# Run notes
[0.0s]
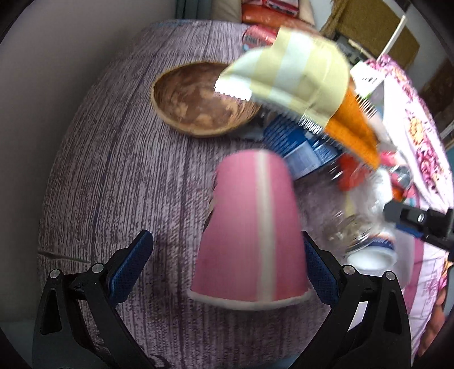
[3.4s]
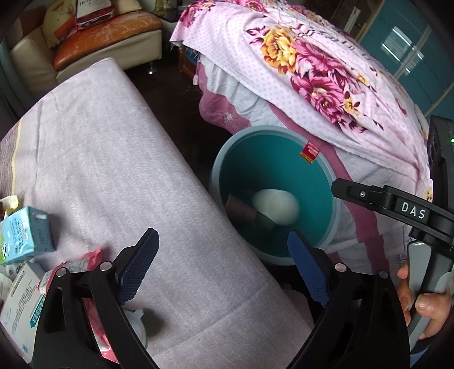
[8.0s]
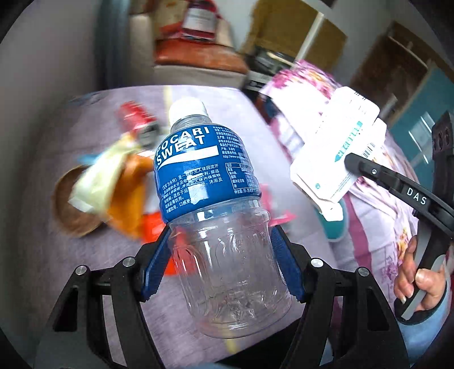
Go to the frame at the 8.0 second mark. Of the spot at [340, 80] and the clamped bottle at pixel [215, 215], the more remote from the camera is the spot at [340, 80].
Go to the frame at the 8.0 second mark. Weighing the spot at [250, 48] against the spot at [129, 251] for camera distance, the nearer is the spot at [129, 251].
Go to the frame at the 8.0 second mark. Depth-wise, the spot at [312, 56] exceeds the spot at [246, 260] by 131.6cm.
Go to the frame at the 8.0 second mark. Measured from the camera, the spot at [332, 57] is 140.6cm away.
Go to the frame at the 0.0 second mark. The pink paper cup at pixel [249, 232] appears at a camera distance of 8.0cm.
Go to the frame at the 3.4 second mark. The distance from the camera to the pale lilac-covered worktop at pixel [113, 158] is 16.5cm.
